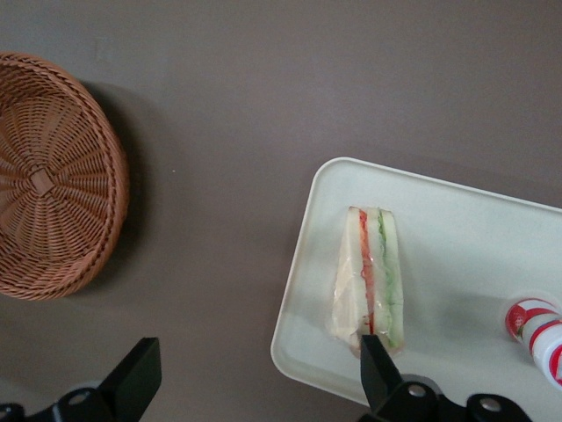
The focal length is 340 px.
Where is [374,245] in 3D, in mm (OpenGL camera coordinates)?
(89, -29, -335)

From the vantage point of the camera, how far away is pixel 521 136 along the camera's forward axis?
1.085 ft

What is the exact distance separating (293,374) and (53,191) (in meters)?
0.386

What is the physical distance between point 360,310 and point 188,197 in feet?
0.802

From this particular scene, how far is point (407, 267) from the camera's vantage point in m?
0.367

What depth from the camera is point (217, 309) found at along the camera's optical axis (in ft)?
1.398

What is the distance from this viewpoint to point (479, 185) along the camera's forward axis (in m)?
0.344

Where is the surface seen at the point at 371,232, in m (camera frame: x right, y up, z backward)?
(0.089, -0.016, -0.344)

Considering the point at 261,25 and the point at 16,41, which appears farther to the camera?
the point at 16,41

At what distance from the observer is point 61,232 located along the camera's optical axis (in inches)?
17.66

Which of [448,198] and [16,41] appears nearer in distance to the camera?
[448,198]

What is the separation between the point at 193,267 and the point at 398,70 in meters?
0.324

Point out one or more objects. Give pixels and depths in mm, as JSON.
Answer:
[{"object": "cream tray", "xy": [465, 238], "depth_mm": 350}, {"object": "round reddish-brown wicker basket", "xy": [53, 176], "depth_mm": 439}, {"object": "sandwich", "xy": [369, 281], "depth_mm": 309}, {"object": "small red-and-white cup", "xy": [536, 328], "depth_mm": 300}]

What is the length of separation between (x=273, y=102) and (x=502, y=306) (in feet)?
1.069

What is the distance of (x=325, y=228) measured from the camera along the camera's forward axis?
0.382m

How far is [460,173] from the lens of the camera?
0.346m

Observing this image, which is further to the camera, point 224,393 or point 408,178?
point 224,393

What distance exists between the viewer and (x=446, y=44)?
336mm
